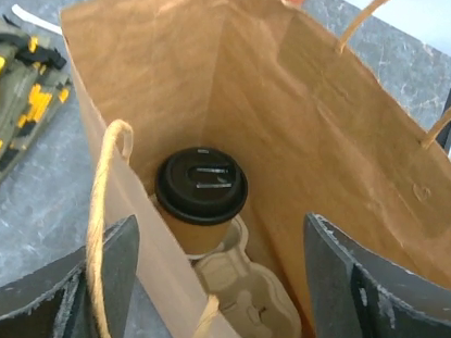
How far must I push the gripper forward so the fingertips line up with the brown paper bag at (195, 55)? Report lengths in millimeters.

197

Relative to the gripper, is the brown paper bag on the left? (Y/N)

Y.

